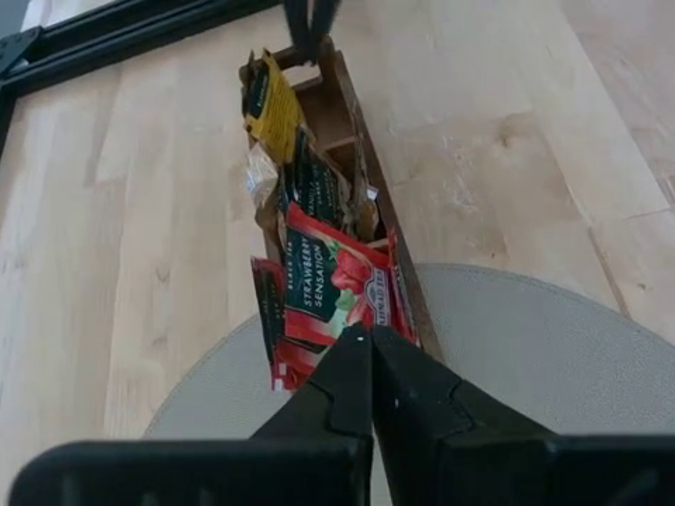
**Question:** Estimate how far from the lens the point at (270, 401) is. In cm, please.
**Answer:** 27.8 cm

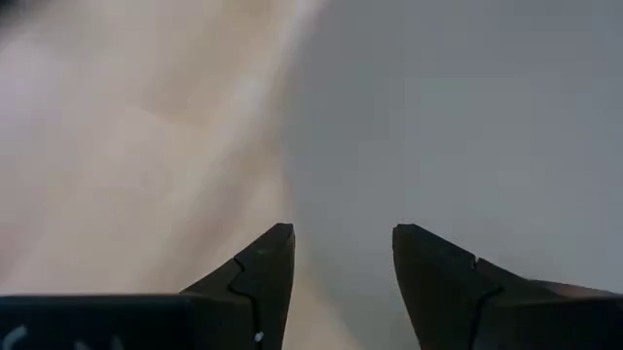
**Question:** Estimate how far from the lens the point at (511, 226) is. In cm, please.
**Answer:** 18.5 cm

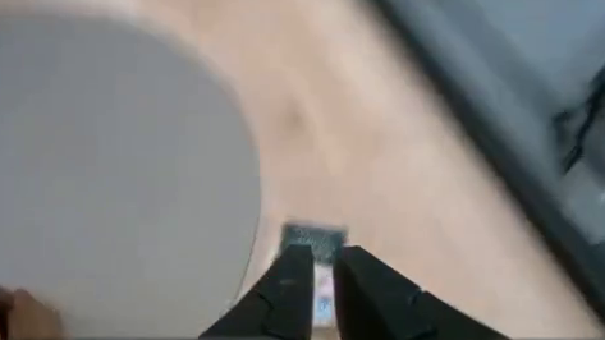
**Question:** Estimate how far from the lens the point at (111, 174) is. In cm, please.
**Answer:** 27.8 cm

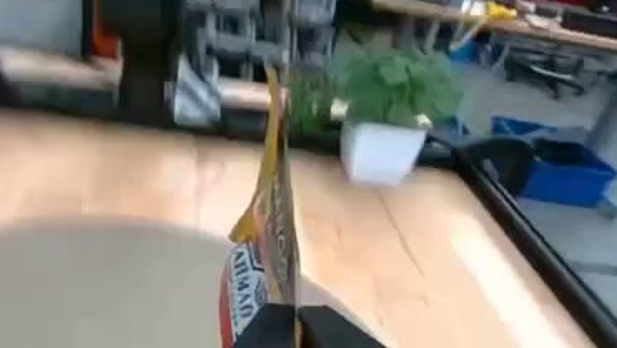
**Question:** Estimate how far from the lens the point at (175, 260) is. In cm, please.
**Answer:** 38.6 cm

